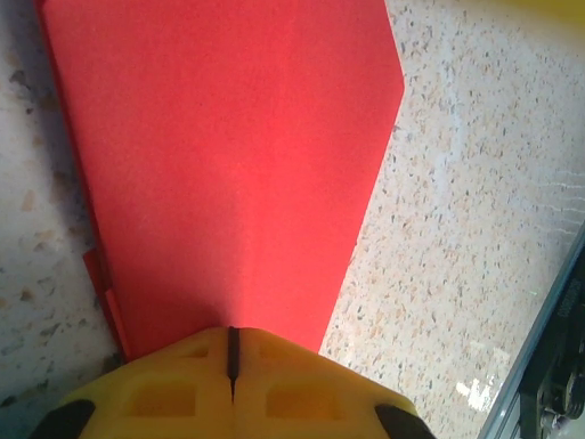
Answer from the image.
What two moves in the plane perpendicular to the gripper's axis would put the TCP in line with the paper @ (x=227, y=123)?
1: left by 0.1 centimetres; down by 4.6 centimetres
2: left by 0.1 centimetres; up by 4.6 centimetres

2

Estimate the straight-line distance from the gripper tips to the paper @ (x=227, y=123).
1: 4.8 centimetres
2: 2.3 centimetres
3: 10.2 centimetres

1

